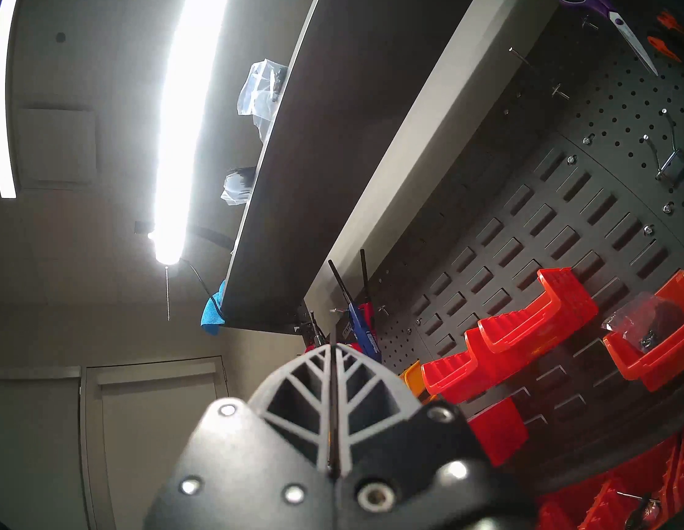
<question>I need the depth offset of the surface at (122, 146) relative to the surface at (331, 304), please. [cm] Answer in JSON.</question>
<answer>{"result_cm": 37.6}</answer>
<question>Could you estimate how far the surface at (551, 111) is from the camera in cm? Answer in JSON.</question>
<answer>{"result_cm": 42.6}</answer>
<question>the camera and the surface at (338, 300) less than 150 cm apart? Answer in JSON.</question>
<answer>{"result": true}</answer>
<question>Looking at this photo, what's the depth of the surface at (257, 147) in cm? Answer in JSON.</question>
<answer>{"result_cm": 172.8}</answer>
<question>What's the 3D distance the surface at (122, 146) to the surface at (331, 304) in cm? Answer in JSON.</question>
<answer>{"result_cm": 152.5}</answer>
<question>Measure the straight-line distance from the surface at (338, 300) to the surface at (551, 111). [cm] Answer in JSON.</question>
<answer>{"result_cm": 86.1}</answer>
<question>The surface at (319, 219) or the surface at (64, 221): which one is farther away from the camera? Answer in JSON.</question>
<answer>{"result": "surface at (64, 221)"}</answer>
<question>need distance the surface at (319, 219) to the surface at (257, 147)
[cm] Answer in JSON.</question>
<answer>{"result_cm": 116.1}</answer>
